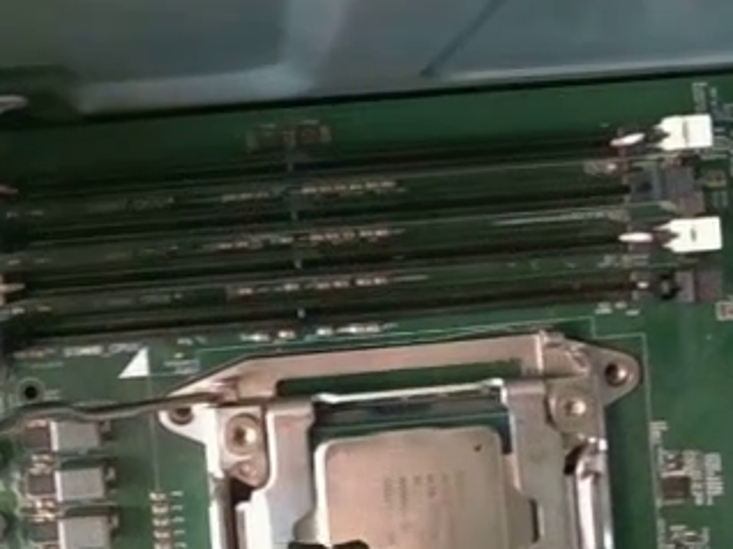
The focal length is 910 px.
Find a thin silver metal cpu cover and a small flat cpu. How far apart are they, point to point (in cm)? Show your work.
Thin silver metal cpu cover: pixel (577, 455), depth ≈ 19.1 cm
Small flat cpu: pixel (427, 510), depth ≈ 18.7 cm
Offset across the image ≈ 3.4 cm
Depth offset = 19.1 - 18.7 = 0.4 cm
Straight-line distance = √(offset across the image² + depth offset²) = √(3.4² + 0.4²) = 3.4 cm
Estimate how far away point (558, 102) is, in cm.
19.6
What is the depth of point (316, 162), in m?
0.195
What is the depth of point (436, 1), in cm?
12.4
